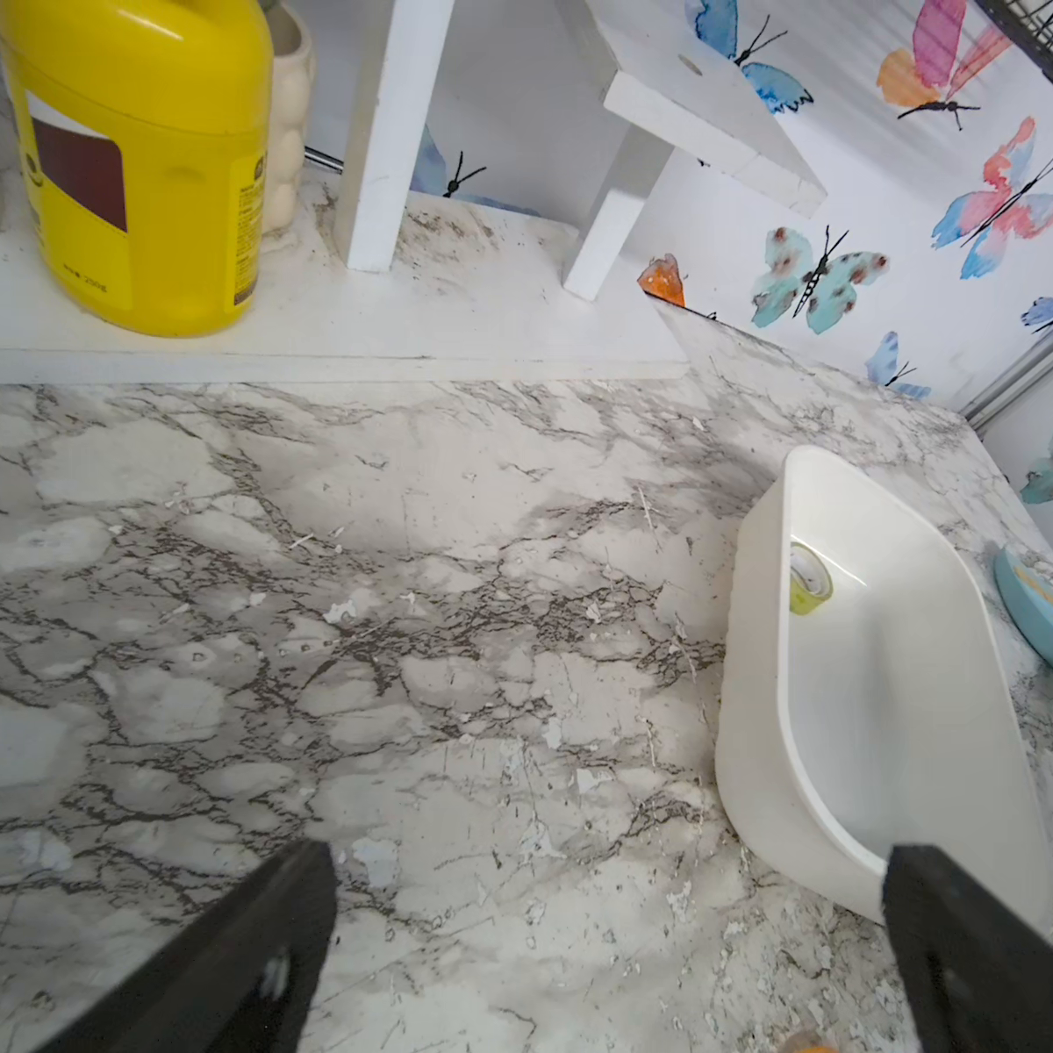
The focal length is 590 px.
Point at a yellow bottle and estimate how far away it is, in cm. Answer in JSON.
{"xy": [140, 82], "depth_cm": 17.4}
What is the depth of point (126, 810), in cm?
17.5
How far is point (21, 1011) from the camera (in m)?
0.147
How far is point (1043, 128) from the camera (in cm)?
51.8
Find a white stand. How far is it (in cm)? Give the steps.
Location: (375, 129)
Edges: (350, 122), (421, 139)
Apparent size = √((421 − 350)² + (139 − 122)²) = 73 px
Physical size ≈ 3.2 cm
Depth = focal length × physical size ÷ apparent size = 590 × 3.2 ÷ 73 = 25.9 cm
